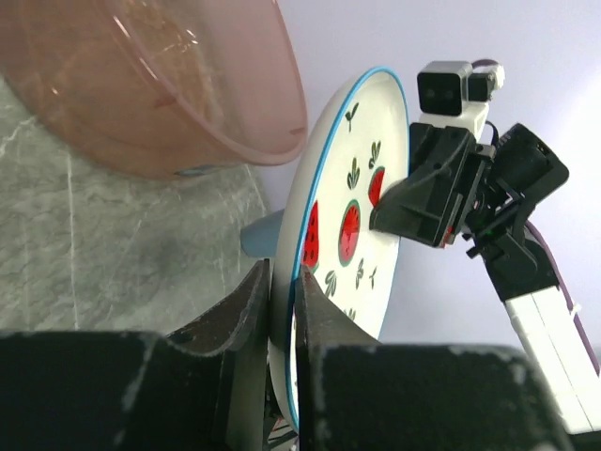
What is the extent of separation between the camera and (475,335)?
72.2cm

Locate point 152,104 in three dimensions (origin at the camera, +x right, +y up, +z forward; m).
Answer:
(-0.117, 0.098, 0.291)

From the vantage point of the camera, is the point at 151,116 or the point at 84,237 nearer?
the point at 151,116

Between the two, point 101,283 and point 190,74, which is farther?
point 190,74

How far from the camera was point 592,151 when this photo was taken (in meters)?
0.587

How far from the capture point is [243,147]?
36.5 cm

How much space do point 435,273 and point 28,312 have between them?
0.649 m

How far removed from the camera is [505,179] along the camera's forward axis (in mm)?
349

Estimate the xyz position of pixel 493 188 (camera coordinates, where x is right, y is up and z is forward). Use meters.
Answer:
(0.192, 0.039, 0.361)

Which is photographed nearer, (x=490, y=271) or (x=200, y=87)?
(x=490, y=271)

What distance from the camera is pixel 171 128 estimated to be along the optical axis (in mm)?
314

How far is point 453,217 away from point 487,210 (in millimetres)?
92

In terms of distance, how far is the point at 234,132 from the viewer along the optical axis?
67.5cm

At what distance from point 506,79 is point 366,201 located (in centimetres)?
51.6

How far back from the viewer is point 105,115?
320mm

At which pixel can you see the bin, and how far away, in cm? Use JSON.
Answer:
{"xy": [160, 85], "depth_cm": 27.2}

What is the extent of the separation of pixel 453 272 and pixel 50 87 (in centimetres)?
68.1

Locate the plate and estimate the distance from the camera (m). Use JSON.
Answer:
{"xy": [352, 179], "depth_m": 0.221}

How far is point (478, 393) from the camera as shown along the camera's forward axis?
3.1cm
